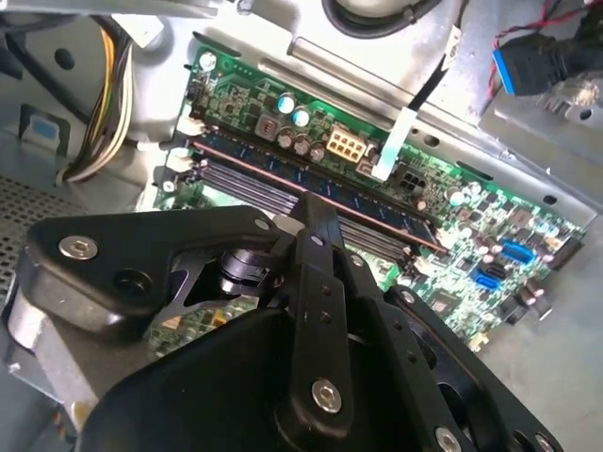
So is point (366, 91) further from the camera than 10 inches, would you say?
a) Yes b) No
b) No
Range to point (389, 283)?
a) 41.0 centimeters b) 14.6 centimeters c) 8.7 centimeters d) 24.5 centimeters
d) 24.5 centimeters
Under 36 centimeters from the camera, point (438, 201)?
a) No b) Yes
b) Yes
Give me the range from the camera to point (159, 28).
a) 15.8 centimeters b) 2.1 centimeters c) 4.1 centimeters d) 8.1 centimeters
a) 15.8 centimeters
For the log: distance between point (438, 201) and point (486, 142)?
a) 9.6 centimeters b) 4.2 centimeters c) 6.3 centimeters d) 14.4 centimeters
b) 4.2 centimeters
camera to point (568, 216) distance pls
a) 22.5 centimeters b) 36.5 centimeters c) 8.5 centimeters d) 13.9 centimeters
a) 22.5 centimeters
